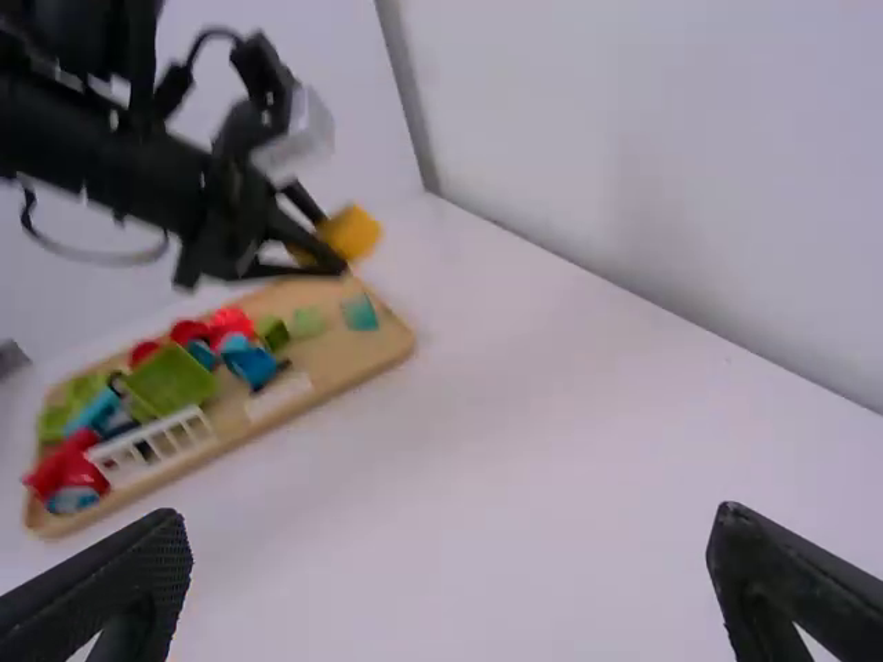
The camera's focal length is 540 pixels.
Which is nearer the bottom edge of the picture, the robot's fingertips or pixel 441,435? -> The robot's fingertips are closer to the bottom edge than pixel 441,435.
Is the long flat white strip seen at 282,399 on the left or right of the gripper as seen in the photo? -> The answer is left.
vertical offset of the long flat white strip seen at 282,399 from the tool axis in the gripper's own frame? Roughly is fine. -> Move the gripper 20 cm down.
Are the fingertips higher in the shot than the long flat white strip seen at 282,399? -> No.
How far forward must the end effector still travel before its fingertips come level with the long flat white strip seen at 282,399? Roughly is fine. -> 36 cm forward.
